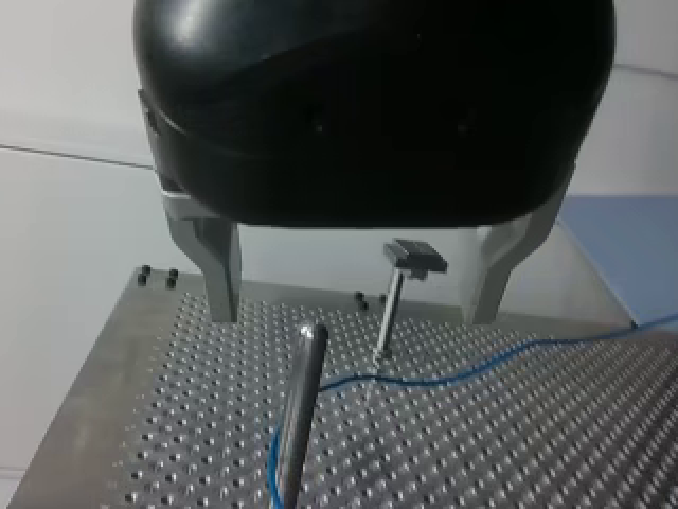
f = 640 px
how far between the upright post at pixel [304, 414] and the spot at pixel [113, 480]
Tell me briefly.

Approximately 18.4 centimetres.

how far between the spot at pixel [668, 160] and the spot at pixel [87, 179]
Tell me briefly.

Approximately 120.3 centimetres.

how far between the spot at pixel [96, 295] and the spot at pixel [94, 56]
Tell me briefly.

Approximately 44.0 centimetres.

how far between the spot at pixel [96, 329] and the spot at pixel [149, 340]
Tell me briefly.

Approximately 71.3 centimetres.

How far does the camera sit from the spot at pixel [113, 480]? Answer in a sentence.

The camera is 36.4 centimetres from the spot at pixel [113, 480].

I'd like the distance from the camera to the spot at pixel [96, 295]. Answer in a sentence.

I'd estimate 116.3 centimetres.

